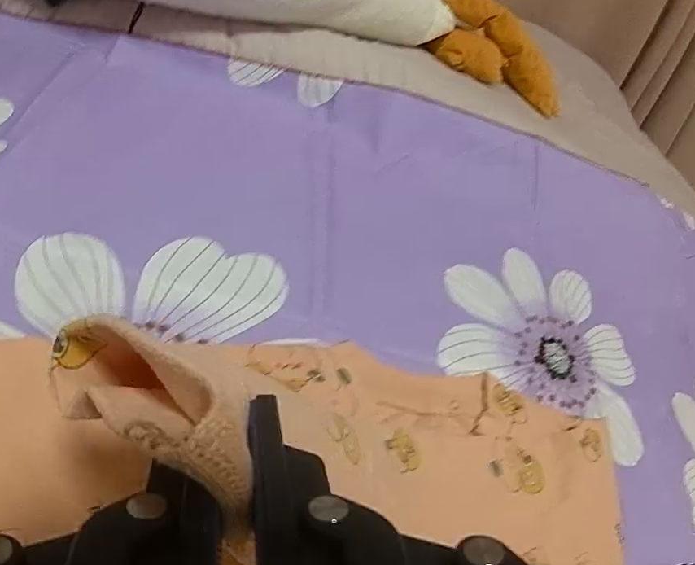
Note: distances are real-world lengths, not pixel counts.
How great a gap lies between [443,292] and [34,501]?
320 mm

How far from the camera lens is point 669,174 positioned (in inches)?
29.85

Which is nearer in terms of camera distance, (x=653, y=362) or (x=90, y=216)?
(x=90, y=216)

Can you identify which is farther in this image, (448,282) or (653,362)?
(653,362)

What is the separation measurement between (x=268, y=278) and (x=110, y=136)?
0.18 meters

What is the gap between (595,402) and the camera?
15.01 inches

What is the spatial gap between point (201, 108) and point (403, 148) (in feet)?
0.68

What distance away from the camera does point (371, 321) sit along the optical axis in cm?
34.1

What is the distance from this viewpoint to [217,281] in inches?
12.17

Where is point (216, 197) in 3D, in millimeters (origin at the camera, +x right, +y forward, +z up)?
(-97, 363, 64)

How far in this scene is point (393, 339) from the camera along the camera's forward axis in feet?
1.11

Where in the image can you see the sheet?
[243, 174]

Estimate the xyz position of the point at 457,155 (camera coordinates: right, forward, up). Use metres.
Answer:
(0.121, 0.515, 0.134)

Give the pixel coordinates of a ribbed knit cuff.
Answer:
(177, 403)

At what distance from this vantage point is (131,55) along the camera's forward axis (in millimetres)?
449

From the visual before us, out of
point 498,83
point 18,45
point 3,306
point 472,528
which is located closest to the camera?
point 3,306

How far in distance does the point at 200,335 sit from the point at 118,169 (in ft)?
0.52

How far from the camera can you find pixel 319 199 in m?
0.41

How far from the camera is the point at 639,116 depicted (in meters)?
1.32
